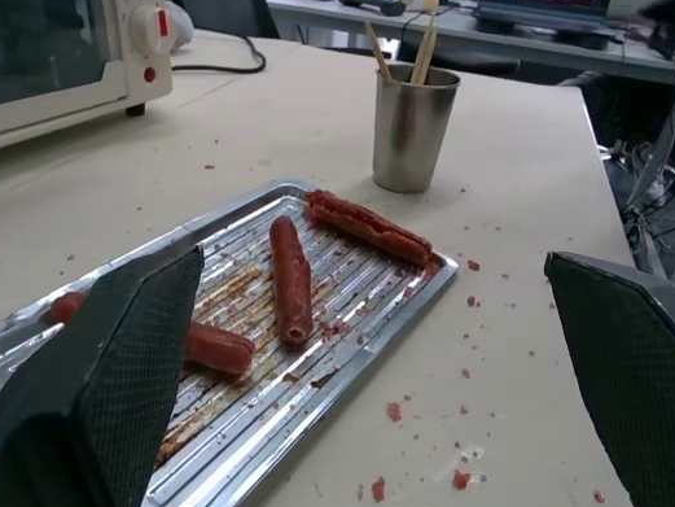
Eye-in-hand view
The depth at the surface at column 93, row 182 is 14.6 in.
Along the camera's viewing axis, the tray located at column 407, row 298 is 10.9 in out.
Looking through the camera, the surface at column 622, row 355 is about 3.0 in away.
In this photo, of the surface at column 153, row 136 and the surface at column 217, row 99, the more distant one is the surface at column 217, row 99.
Along the optical axis, the surface at column 559, row 197 lies beyond the surface at column 399, row 389 by 7.2 in.
The direct distance between the surface at column 93, row 182 and the tray located at column 407, row 298 works out to 9.7 in.
